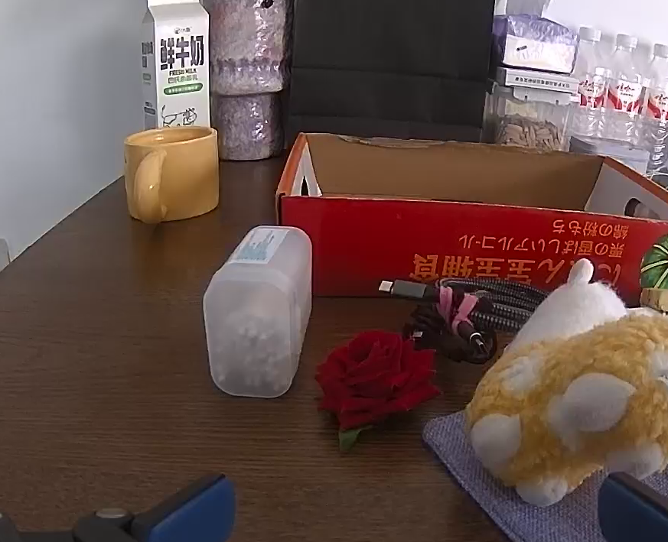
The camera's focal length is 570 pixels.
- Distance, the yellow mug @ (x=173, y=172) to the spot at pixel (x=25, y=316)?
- approx. 207 mm
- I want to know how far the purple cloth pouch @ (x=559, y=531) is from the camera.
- approx. 197 mm
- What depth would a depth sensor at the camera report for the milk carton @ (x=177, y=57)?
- approx. 663 mm
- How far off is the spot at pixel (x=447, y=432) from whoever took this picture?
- approx. 253 mm
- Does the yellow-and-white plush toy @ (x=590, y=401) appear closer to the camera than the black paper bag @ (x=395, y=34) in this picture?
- yes
